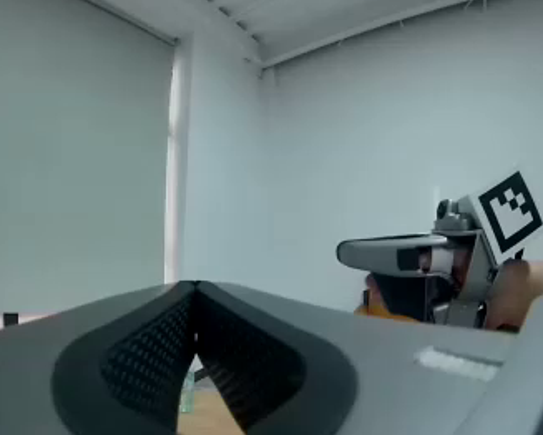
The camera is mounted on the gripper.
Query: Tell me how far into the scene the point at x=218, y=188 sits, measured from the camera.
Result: I'd estimate 1.76 m.
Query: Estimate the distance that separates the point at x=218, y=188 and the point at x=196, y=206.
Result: The distance is about 0.25 m.
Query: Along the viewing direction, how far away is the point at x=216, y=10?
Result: The camera is 1.56 m from the point at x=216, y=10.
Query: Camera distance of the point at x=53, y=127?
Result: It's about 0.89 m away.
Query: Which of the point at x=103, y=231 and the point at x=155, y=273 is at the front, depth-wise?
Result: The point at x=103, y=231, it seems.
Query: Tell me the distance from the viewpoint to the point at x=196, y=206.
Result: Close to 1.58 m.
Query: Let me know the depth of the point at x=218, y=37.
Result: 1.68 m or so.
